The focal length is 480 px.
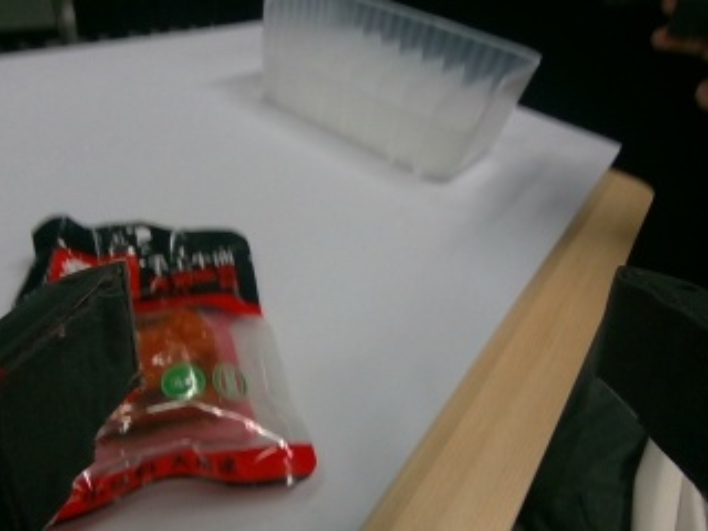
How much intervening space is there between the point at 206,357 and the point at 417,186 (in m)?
0.25

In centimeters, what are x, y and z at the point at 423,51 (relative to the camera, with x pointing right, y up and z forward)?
(7.0, 21.7, 49.2)

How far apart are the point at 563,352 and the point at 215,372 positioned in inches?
8.67

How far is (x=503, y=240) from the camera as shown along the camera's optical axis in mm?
366

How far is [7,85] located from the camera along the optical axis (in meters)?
0.39

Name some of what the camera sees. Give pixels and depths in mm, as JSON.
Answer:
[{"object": "packet", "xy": [171, 366], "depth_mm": 188}]

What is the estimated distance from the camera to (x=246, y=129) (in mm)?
417

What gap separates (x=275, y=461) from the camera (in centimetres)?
17.9

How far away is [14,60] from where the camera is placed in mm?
426

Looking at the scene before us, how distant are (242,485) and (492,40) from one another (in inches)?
17.43

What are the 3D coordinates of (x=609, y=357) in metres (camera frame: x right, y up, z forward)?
(0.045, -0.016, 0.089)

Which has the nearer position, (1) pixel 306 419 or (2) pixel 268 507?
(2) pixel 268 507

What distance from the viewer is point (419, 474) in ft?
0.73

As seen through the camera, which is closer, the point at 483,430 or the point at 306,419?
the point at 306,419

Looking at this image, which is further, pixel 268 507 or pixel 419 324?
pixel 419 324

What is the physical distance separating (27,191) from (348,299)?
8.38 inches

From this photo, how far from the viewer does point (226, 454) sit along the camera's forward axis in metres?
0.17

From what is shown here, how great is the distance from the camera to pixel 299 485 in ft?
0.61
